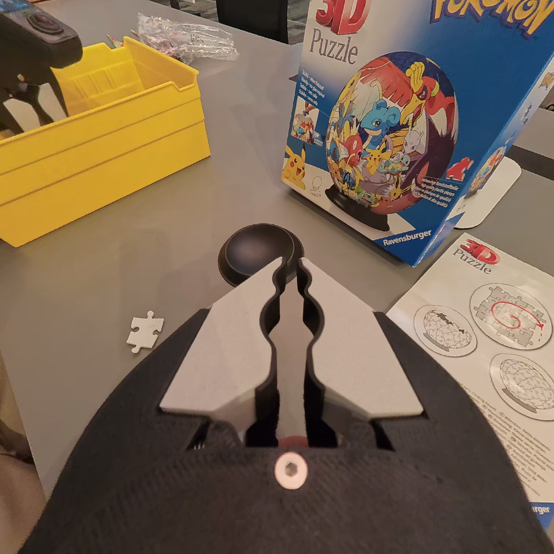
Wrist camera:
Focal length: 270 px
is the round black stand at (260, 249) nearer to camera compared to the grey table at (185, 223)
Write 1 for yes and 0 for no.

1

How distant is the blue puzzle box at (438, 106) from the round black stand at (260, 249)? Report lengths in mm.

185 mm

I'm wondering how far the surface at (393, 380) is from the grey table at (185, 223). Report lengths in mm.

309 mm

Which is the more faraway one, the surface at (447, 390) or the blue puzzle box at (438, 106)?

the blue puzzle box at (438, 106)

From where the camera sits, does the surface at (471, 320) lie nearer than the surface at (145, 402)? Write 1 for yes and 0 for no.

0

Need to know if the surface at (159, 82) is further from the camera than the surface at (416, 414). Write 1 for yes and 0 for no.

1

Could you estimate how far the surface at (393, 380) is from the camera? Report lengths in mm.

69 mm

